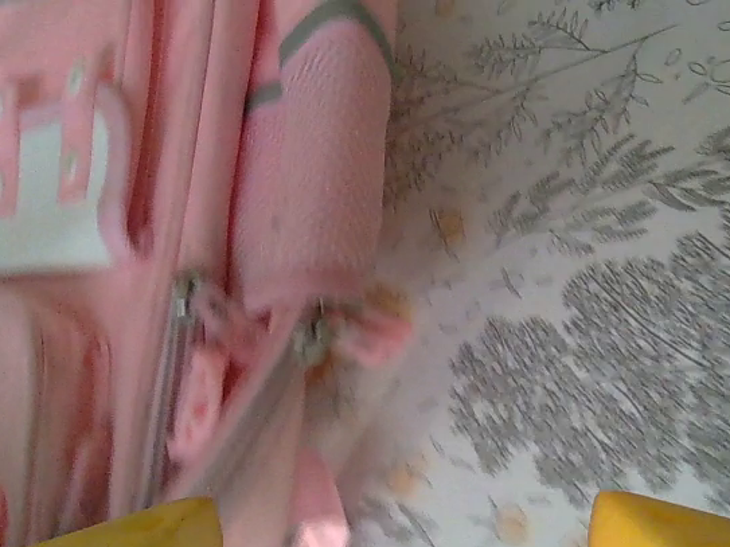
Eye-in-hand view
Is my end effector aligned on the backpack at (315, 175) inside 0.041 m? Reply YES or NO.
NO.
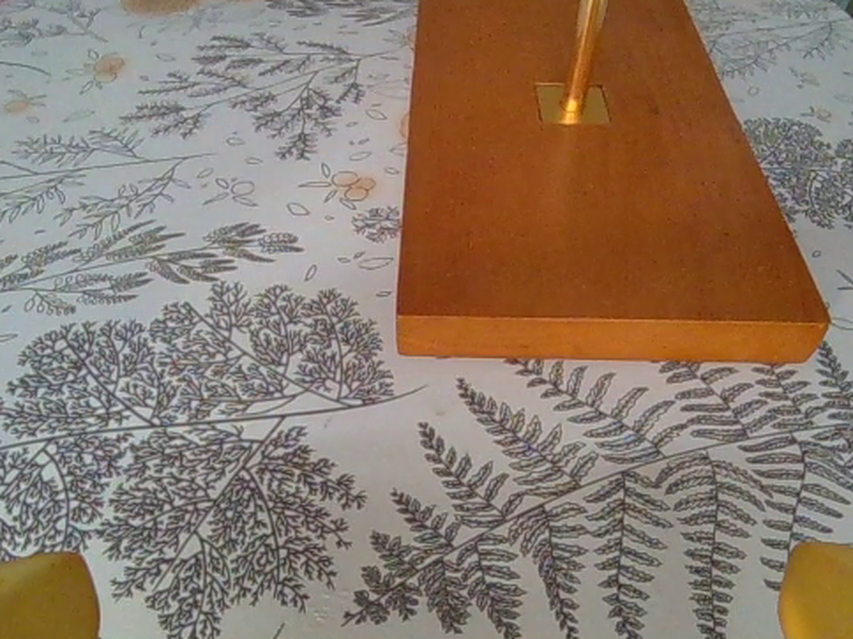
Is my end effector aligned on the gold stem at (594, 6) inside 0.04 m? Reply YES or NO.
NO.
